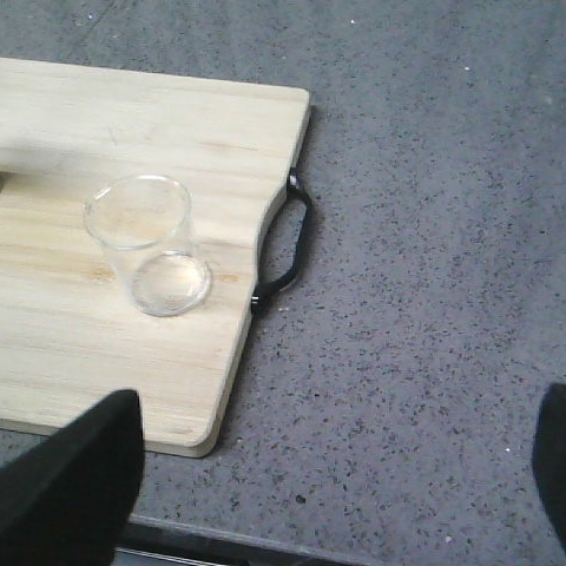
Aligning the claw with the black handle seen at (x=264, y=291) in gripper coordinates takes 4.5 centimeters to the left and 5.3 centimeters down.
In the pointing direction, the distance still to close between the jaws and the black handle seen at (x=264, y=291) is 19.8 centimeters.
